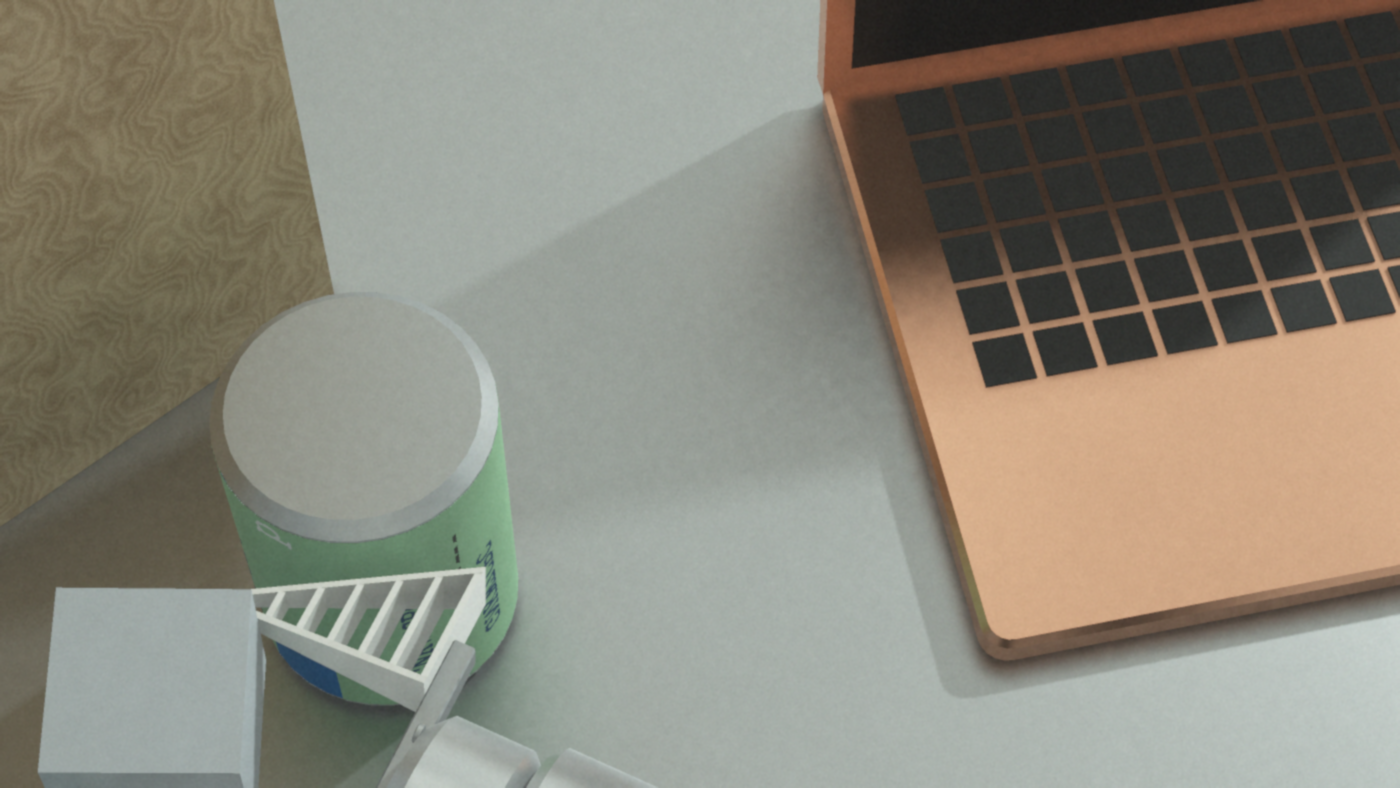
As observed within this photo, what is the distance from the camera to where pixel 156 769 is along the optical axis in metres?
0.593

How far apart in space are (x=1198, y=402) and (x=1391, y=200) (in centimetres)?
9.9

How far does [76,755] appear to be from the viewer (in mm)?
593

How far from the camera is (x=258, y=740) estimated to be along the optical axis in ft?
2.091

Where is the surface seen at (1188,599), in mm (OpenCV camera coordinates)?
(140, 59, 753)

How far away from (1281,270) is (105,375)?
0.356m

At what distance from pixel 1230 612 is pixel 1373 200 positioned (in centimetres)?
15.1

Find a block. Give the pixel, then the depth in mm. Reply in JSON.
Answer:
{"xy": [153, 689], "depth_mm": 601}

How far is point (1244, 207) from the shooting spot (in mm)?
821

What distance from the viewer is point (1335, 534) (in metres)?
0.764

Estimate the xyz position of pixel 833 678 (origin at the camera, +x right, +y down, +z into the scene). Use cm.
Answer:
(3.8, 8.2, 75.3)

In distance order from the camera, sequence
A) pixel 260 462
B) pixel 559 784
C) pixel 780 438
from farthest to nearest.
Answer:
pixel 780 438 → pixel 260 462 → pixel 559 784

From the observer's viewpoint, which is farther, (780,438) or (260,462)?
(780,438)

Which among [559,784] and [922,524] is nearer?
[559,784]

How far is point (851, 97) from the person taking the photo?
2.763 ft

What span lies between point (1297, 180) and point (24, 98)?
1.305 feet

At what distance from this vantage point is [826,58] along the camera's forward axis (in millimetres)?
832

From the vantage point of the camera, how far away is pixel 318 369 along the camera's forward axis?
26.57 inches
